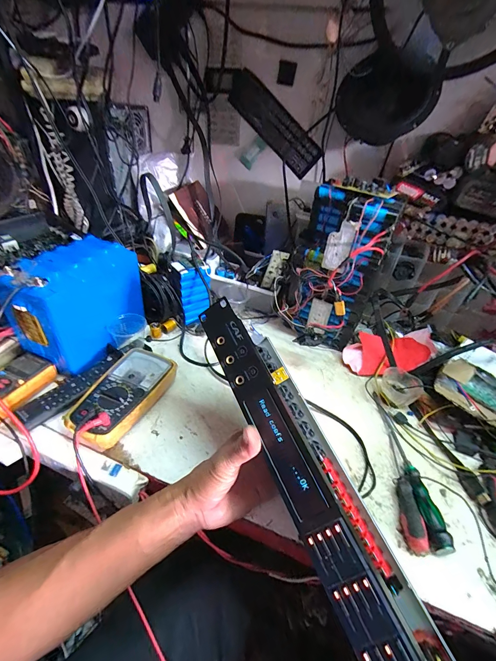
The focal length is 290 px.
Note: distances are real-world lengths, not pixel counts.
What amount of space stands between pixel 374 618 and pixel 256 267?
0.53 m

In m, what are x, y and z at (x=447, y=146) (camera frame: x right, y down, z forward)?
(0.347, -0.321, 0.512)

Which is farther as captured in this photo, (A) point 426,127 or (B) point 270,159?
(B) point 270,159

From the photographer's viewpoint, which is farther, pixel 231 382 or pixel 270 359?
pixel 270 359

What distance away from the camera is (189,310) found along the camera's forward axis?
0.61 m

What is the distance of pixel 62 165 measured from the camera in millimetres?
625

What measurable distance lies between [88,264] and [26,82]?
0.40m

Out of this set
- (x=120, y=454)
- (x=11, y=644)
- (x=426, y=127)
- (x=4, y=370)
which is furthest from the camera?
(x=426, y=127)

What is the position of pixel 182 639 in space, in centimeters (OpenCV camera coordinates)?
(-8.7, 40.9, 38.9)

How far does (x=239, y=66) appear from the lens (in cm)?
58.9

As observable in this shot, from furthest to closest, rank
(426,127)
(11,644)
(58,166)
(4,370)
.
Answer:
(58,166), (426,127), (4,370), (11,644)

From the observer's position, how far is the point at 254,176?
70.4 centimetres

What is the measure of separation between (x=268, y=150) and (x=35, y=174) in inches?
21.08

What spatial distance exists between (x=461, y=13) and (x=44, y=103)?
2.195ft

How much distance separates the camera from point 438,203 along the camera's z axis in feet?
1.80

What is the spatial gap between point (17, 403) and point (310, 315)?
511 mm

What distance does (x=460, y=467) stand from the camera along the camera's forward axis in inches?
16.54

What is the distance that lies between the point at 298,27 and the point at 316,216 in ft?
1.14

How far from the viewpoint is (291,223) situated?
698 mm

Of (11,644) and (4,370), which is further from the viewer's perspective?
(4,370)

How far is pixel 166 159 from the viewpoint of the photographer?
2.284 feet

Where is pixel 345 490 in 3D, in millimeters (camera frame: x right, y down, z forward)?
(115, 189, 346)

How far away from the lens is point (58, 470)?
1.303ft
